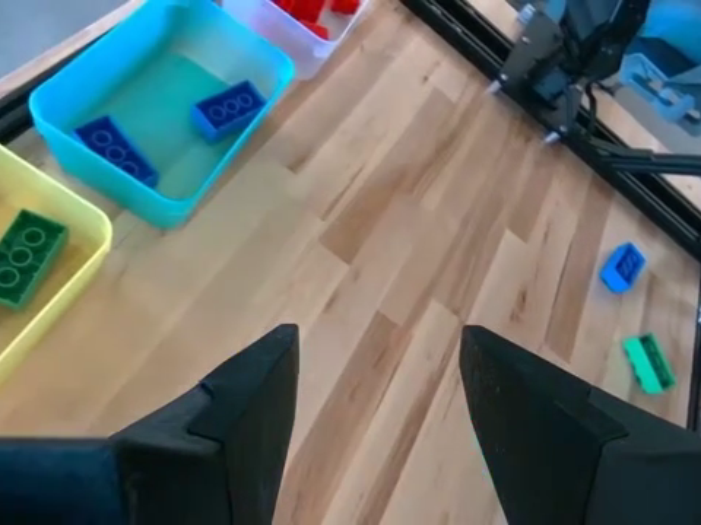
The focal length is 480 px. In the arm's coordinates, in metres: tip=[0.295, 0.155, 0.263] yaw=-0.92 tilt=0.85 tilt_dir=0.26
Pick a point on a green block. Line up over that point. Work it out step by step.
Green block: pixel (15, 269)
Spot straight below the gripper: (209, 438)
Gap right in the picture ≈ -0.141 m
Gap up in the picture ≈ 0.100 m
Picture right, in the arm's axes = (cos(yaw), sin(yaw)) = (cos(-0.92), sin(-0.92)) = (0.606, -0.796)
Picture up, in the arm's axes = (-sin(yaw), cos(yaw)) = (0.796, 0.606)
Move = gap right × picture right + gap up × picture up = -0.141 × (0.606, -0.796) + 0.100 × (0.796, 0.606) = (-0.006, 0.173) m
Goal = tip + move = (0.295, 0.155) + (-0.006, 0.173) = (0.289, 0.328) m
Distance to move = √((-0.006)² + 0.173²) = 0.173 m
Already lined up (within 0.02 m)? 0.173 ≥ 0.02, so no
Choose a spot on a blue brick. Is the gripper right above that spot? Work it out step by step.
Blue brick: pixel (227, 111)
Spot straight below the gripper: (209, 438)
Gap right in the picture ≈ -0.020 m (measured in the arm's xy plane; from this camera angle, the point appears right of the landing spot)
Gap up in the picture ≈ 0.272 m
Picture right, in the arm's axes = (cos(yaw), sin(yaw)) = (cos(-0.92), sin(-0.92)) = (0.606, -0.796)
Picture up, in the arm's axes = (-sin(yaw), cos(yaw)) = (0.796, 0.606)
Move = gap right × picture right + gap up × picture up = -0.020 × (0.606, -0.796) + 0.272 × (0.796, 0.606) = (0.204, 0.181) m
Goal = tip + move = (0.295, 0.155) + (0.204, 0.181) = (0.499, 0.336) m
Distance to move = √(0.204² + 0.181²) = 0.273 m
Lined up (within 0.02 m)? 0.273 ≥ 0.02, so no
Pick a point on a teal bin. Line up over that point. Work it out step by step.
Teal bin: pixel (177, 53)
Spot straight below the gripper: (209, 438)
Gap right in the picture ≈ -0.071 m
Gap up in the picture ≈ 0.339 m
Picture right, in the arm's axes = (cos(yaw), sin(yaw)) = (cos(-0.92), sin(-0.92)) = (0.606, -0.796)
Picture up, in the arm's axes = (-sin(yaw), cos(yaw)) = (0.796, 0.606)
Move = gap right × picture right + gap up × picture up = -0.071 × (0.606, -0.796) + 0.339 × (0.796, 0.606) = (0.227, 0.262) m
Goal = tip + move = (0.295, 0.155) + (0.227, 0.262) = (0.522, 0.417) m
Distance to move = √(0.227² + 0.262²) = 0.347 m
Already lined up (within 0.02 m)? 0.347 ≥ 0.02, so no
